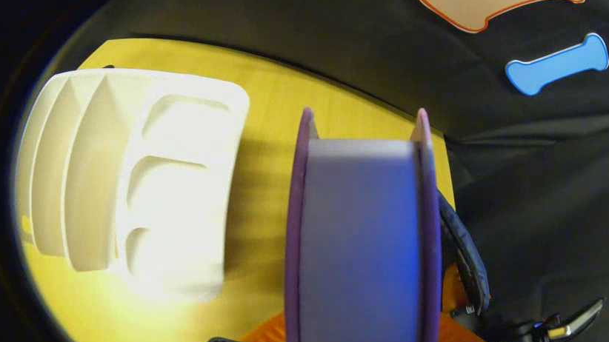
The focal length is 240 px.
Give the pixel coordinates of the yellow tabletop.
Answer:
(275, 149)

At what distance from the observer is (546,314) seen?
15.93 inches

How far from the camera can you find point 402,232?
0.075 m

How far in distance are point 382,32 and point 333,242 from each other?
1.234 ft

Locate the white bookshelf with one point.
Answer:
[127,178]

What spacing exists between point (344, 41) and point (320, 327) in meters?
0.431

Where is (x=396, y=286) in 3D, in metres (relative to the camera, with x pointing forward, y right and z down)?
(0.067, 0.030, 0.045)

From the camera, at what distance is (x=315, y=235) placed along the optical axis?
0.082m

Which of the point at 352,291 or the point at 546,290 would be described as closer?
the point at 352,291

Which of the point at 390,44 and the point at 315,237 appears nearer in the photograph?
the point at 315,237

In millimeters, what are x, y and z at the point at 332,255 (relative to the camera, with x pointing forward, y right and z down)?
(78, 9, 33)

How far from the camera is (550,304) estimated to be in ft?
1.351

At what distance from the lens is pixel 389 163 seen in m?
0.088

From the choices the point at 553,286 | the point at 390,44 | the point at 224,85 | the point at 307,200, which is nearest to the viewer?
the point at 307,200

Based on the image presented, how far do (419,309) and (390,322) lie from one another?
0.039ft

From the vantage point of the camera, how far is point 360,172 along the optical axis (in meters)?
0.089

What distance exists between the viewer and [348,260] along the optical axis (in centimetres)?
7.5

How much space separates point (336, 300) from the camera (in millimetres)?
70
